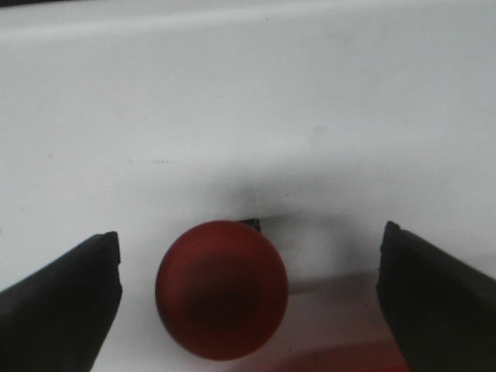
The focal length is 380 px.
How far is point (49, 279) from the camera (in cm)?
8.0
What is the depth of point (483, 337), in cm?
7.1
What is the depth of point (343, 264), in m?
0.185
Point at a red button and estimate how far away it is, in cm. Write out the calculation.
Location: (221, 287)
Opposite edges: (174, 337), (270, 242)
Span in the image = sqrt((270 - 174)**2 + (337 - 242)**2) = 135 px
True span ~ 3.7 cm
Depth = focal length * true span / span in the image = 380 * 3.7 / 135 = 10.4 cm
